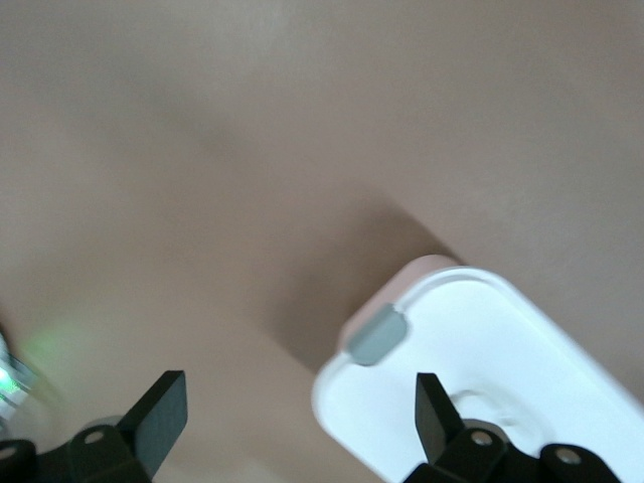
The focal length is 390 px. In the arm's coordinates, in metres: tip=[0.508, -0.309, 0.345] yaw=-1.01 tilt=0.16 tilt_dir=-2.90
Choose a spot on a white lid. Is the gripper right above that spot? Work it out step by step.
White lid: pixel (510, 371)
Going straight down, the gripper lands at: (331, 227)
Gap right in the picture ≈ 0.179 m
Gap up in the picture ≈ -0.114 m
Picture right, in the arm's axes = (cos(yaw), sin(yaw)) = (cos(-1.01), sin(-1.01)) = (0.532, -0.847)
Picture up, in the arm's axes = (-sin(yaw), cos(yaw)) = (0.847, 0.532)
Move = gap right × picture right + gap up × picture up = 0.179 × (0.532, -0.847) + (-0.114) × (0.847, 0.532) = (-0.001, -0.212) m
Goal = tip + move = (0.508, -0.309) + (-0.001, -0.212) = (0.507, -0.521) m
Length of the move = √((-0.001)² + (-0.212)²) = 0.212 m
Lined up (within 0.02 m)? 0.212 ≥ 0.02, so no
